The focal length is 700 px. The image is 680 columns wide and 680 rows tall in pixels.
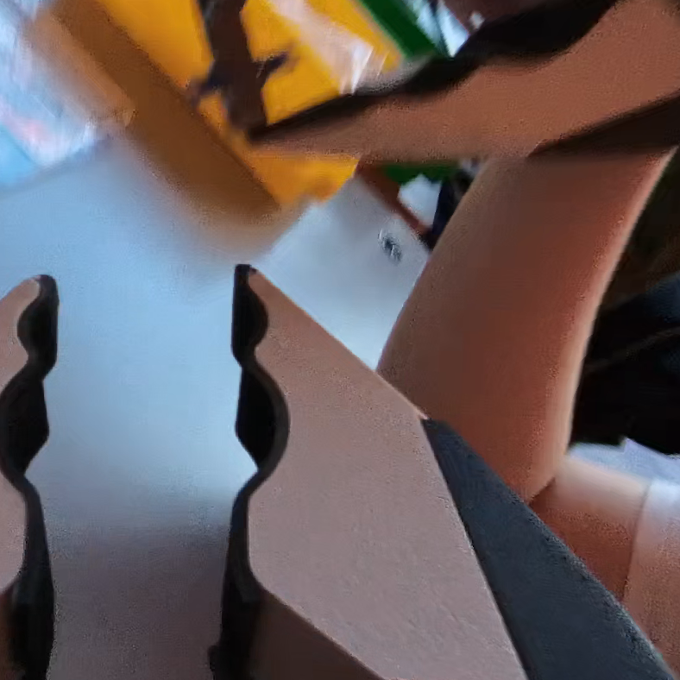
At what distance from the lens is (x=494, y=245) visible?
333 mm

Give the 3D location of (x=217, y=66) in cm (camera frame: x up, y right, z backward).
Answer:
(5.6, -2.7, -14.1)

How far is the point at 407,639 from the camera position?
7.1 centimetres

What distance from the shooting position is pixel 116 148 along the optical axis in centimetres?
45.2

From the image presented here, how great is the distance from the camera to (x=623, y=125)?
0.182m

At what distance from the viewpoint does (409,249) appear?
0.779 meters

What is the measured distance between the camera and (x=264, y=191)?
59.0 cm

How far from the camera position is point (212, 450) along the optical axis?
379mm

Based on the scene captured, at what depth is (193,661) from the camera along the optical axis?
29.9 cm
